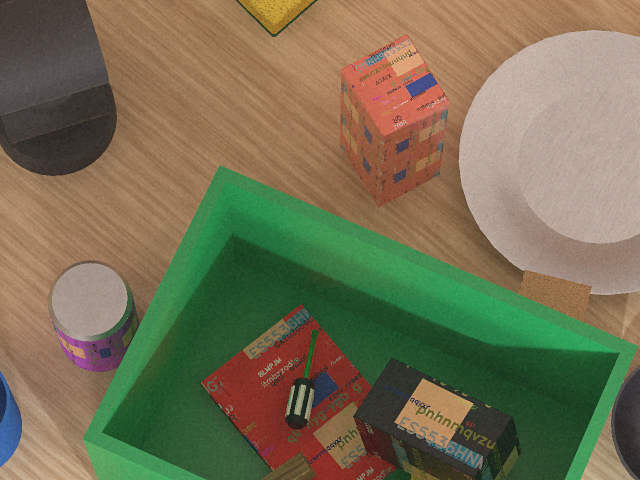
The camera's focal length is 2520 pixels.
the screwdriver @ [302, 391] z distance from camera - 2.23 m
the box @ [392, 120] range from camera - 2.16 m
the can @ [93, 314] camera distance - 2.19 m
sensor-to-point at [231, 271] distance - 2.31 m
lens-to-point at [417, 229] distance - 2.33 m
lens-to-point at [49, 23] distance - 2.03 m
